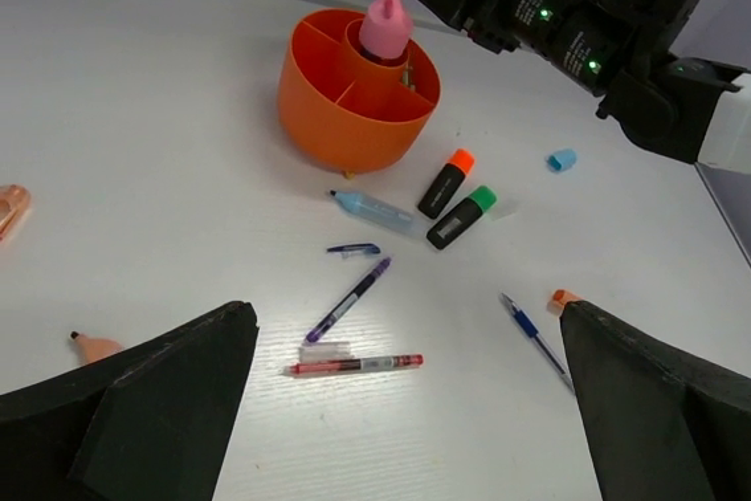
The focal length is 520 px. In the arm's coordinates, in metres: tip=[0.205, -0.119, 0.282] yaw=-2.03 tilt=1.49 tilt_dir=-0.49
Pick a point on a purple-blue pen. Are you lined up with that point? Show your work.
Purple-blue pen: pixel (351, 298)
Spot straight below the gripper: (259, 479)
Offset right in the picture ~ 0.052 m
Offset up in the picture ~ 0.150 m
Picture right, in the arm's axes = (cos(yaw), sin(yaw)) = (cos(-2.03), sin(-2.03)) = (-0.443, -0.896)
Picture up, in the arm's axes = (-sin(yaw), cos(yaw)) = (0.896, -0.443)
Move = offset right * picture right + offset up * picture up = 0.052 * (-0.443, -0.896) + 0.150 * (0.896, -0.443) = (0.111, -0.113) m
New position = tip + move = (0.205, -0.119) + (0.111, -0.113) = (0.316, -0.232) m
Distance to move = sqrt(0.111**2 + (-0.113)**2) = 0.158 m
Lined up (within 0.02 m)? 0.158 >= 0.02, so no
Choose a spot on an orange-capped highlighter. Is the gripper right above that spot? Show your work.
Orange-capped highlighter: pixel (445, 186)
Spot straight below the gripper: (259, 479)
Offset right in the picture ~ 0.141 m
Offset up in the picture ~ 0.303 m
Picture right, in the arm's axes = (cos(yaw), sin(yaw)) = (cos(-2.03), sin(-2.03)) = (-0.443, -0.896)
Picture up, in the arm's axes = (-sin(yaw), cos(yaw)) = (0.896, -0.443)
Move = offset right * picture right + offset up * picture up = 0.141 * (-0.443, -0.896) + 0.303 * (0.896, -0.443) = (0.209, -0.261) m
New position = tip + move = (0.205, -0.119) + (0.209, -0.261) = (0.414, -0.380) m
Distance to move = sqrt(0.209**2 + (-0.261)**2) = 0.334 m
Lined up (within 0.02 m)? 0.334 >= 0.02, so no
